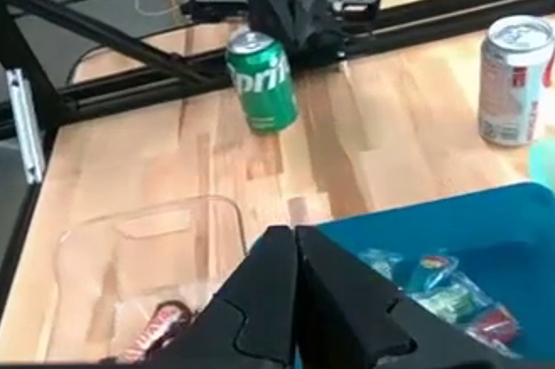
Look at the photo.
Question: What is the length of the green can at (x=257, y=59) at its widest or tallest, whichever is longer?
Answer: 124 millimetres

